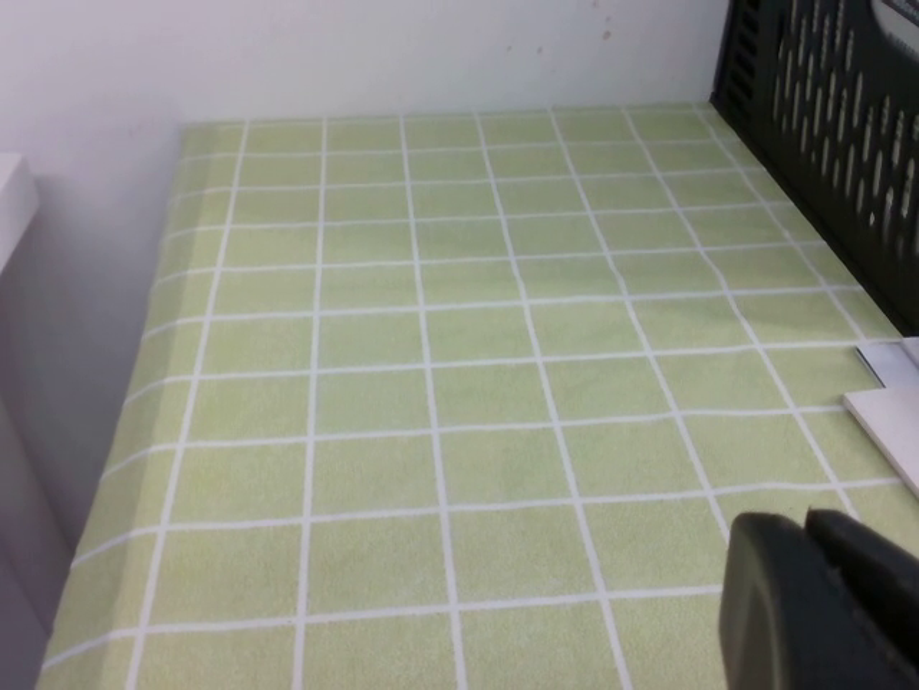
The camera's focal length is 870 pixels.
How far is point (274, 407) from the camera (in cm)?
34.1
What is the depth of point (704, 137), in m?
0.537
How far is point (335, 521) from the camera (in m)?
0.297
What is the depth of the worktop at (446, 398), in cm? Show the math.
Physical size ≈ 28.1 cm
Edge pixels: (127, 398), (833, 398)
Apparent size = 833 - 127 = 706 px
Distance = focal length * physical size / apparent size = 870 * 28.1 / 706 = 34.6 cm
